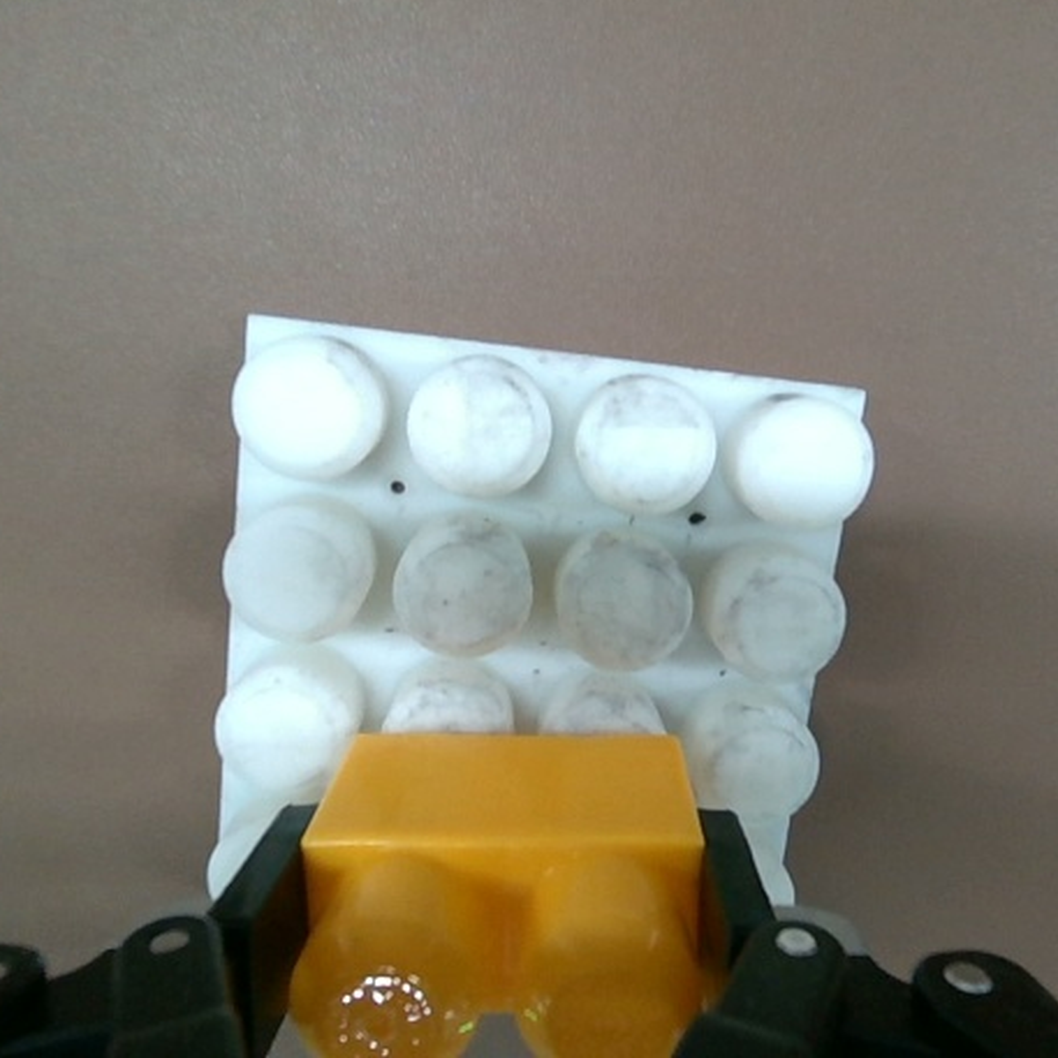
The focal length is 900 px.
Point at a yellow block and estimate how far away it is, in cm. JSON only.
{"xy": [494, 873], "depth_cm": 14.1}
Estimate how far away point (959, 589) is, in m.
0.208
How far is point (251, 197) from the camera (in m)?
0.179
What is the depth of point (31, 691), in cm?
19.3
